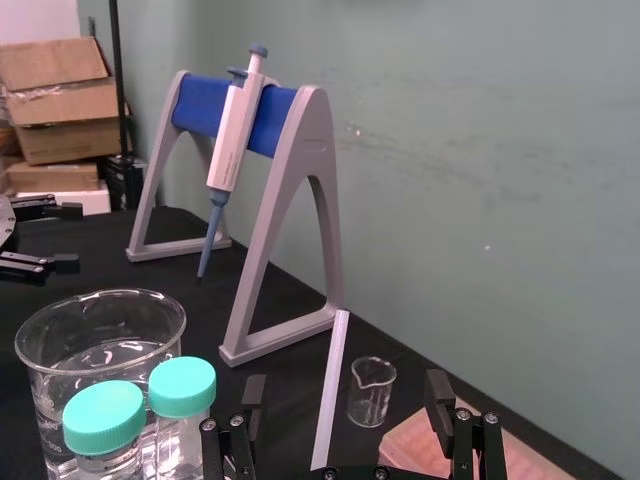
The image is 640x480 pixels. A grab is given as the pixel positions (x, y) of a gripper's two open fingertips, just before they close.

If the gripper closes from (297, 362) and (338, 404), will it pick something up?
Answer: No

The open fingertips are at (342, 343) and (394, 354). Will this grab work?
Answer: No

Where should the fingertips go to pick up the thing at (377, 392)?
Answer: [[336, 387], [401, 404]]

